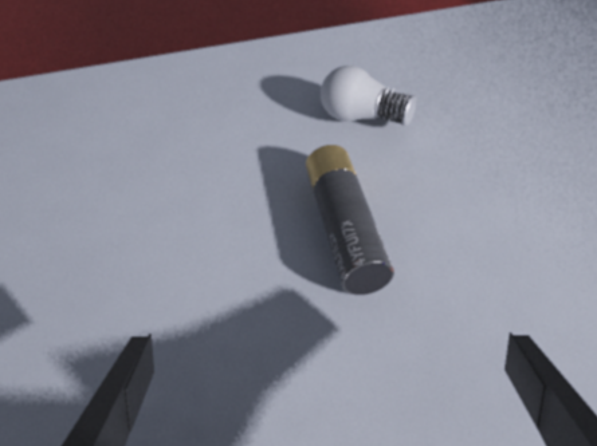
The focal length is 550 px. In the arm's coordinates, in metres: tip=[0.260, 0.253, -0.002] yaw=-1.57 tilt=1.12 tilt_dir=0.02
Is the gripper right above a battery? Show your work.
Battery: at (348, 223)
Spot straight below the gripper: (332, 413)
Gap right in the image ≈ 0.010 m
Gap up in the image ≈ 0.067 m
Image right, in the arm's axes = (cos(yaw), sin(yaw)) = (cos(-1.57), sin(-1.57)) = (0.001, -1.000)
Image up, in the arm's axes = (-sin(yaw), cos(yaw)) = (1.000, 0.001)
Move = gap right × image right + gap up × image up = 0.010 × (0.001, -1.000) + 0.067 × (1.000, 0.001) = (0.067, -0.010) m
Goal = tip + move = (0.260, 0.253) + (0.067, -0.010) = (0.327, 0.243) m
Length of the move = √(0.067² + (-0.010)²) = 0.068 m
Lined up (within 0.02 m)? 0.068 ≥ 0.02, so no
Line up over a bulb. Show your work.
Bulb: at (364, 98)
Spot straight below the gripper: (332, 413)
Gap right in the image ≈ 0.023 m
Gap up in the image ≈ 0.150 m
Image right, in the arm's axes = (cos(yaw), sin(yaw)) = (cos(-1.57), sin(-1.57)) = (0.001, -1.000)
Image up, in the arm's axes = (-sin(yaw), cos(yaw)) = (1.000, 0.001)
Move = gap right × image right + gap up × image up = 0.023 × (0.001, -1.000) + 0.150 × (1.000, 0.001) = (0.150, -0.023) m
Goal = tip + move = (0.260, 0.253) + (0.150, -0.023) = (0.410, 0.230) m
Length of the move = √(0.150² + (-0.023)²) = 0.152 m
Already lined up (within 0.02 m)? 0.152 ≥ 0.02, so no
